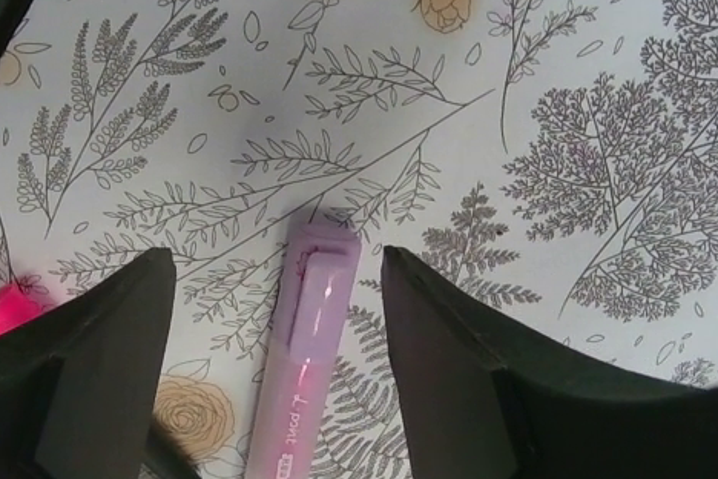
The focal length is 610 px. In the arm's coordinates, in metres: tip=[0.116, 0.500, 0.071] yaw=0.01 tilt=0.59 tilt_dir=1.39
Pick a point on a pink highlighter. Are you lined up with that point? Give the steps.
Pink highlighter: at (322, 252)
Going straight down, the gripper lands at: (258, 196)
Gap right in the picture ~ 0.019 m
Gap up in the picture ~ -0.013 m
Picture right, in the arm's axes = (cos(yaw), sin(yaw)) = (cos(0.01), sin(0.01)) = (1.000, 0.010)
Picture up, in the arm's axes = (-sin(yaw), cos(yaw)) = (-0.010, 1.000)
Move = gap right * picture right + gap up * picture up = 0.019 * (1.000, 0.010) + (-0.013) * (-0.010, 1.000) = (0.019, -0.013) m
Target = tip + move = (0.116, 0.500) + (0.019, -0.013) = (0.135, 0.487) m
Length of the move = sqrt(0.019**2 + (-0.013)**2) = 0.023 m
Lined up (within 0.02 m)? 0.023 >= 0.02, so no
